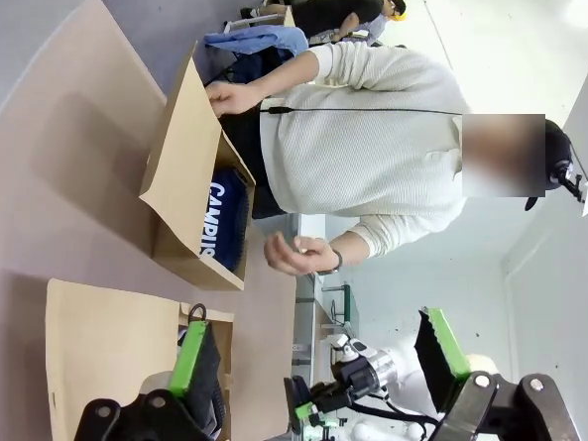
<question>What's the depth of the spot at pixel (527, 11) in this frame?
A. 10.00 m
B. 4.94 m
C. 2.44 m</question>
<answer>C</answer>
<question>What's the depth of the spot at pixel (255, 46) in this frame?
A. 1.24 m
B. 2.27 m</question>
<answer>B</answer>
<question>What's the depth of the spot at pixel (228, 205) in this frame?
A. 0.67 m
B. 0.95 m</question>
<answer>A</answer>
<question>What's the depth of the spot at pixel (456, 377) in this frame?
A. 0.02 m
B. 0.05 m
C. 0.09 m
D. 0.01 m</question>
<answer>C</answer>
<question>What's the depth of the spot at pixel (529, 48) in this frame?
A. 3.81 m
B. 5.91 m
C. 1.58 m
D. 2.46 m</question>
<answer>D</answer>
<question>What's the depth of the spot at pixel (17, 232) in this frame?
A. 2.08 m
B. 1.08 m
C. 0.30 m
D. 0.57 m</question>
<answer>C</answer>
